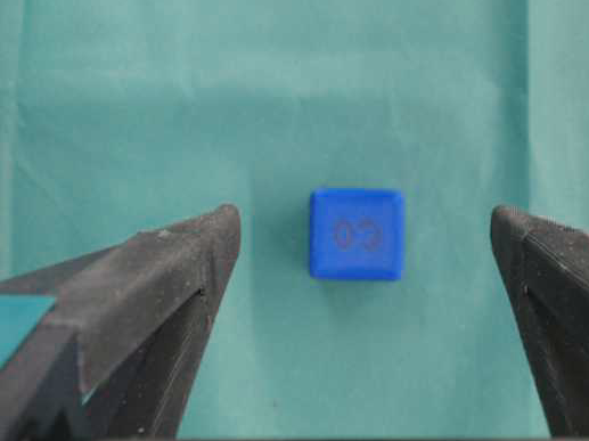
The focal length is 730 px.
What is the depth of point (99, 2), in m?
0.35
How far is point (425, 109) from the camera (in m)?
0.35
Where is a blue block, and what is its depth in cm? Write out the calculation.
Position in the image: (357, 235)
Endpoints: (309, 234), (403, 234)
Size in the image = 403 − 309 = 94 px
Actual size ≈ 3.9 cm
Distance = focal length × actual size ÷ size in the image = 730 × 3.9 ÷ 94 = 30.3 cm
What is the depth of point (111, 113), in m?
0.34
